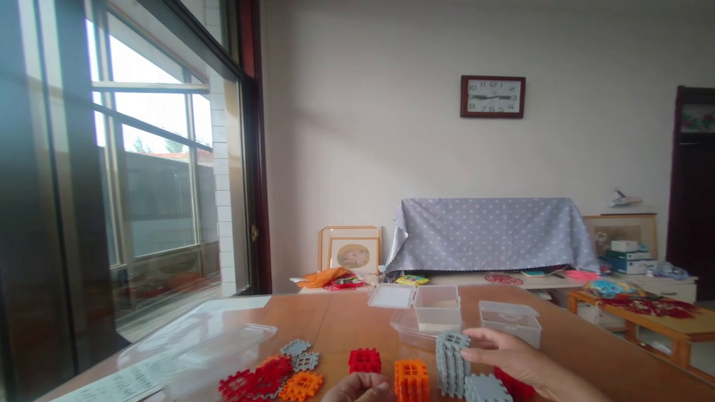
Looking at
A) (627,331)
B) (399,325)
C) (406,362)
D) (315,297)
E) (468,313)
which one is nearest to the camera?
(406,362)

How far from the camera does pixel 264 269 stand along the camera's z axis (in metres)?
1.68

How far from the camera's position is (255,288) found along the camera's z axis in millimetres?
1675

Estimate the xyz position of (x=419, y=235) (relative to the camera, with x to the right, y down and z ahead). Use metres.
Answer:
(0.448, 0.326, 1.543)

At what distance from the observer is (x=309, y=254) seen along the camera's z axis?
194.5cm

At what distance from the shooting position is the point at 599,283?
3.919 ft

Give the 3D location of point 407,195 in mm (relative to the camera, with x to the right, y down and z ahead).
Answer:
(465, -57, 2028)

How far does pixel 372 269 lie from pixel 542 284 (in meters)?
1.26

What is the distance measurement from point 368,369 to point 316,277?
4.406 ft

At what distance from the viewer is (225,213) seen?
1.68 metres

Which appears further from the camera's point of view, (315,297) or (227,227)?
(227,227)

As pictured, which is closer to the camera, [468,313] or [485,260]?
[468,313]

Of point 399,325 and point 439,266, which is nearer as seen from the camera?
point 399,325

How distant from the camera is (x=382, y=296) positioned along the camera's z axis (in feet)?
1.78

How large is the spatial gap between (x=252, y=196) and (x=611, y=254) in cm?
294.0

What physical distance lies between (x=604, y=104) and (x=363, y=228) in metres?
2.30

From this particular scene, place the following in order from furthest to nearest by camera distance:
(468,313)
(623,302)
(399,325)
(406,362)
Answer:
1. (623,302)
2. (468,313)
3. (399,325)
4. (406,362)

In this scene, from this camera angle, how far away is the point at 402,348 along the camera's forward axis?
1.654 ft

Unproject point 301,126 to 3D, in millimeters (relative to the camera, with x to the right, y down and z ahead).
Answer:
(-419, -766, 1934)

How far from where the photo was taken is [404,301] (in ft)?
1.67

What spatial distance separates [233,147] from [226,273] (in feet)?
3.76

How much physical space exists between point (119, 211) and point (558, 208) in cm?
408.5

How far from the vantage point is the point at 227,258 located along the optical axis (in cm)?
171.2
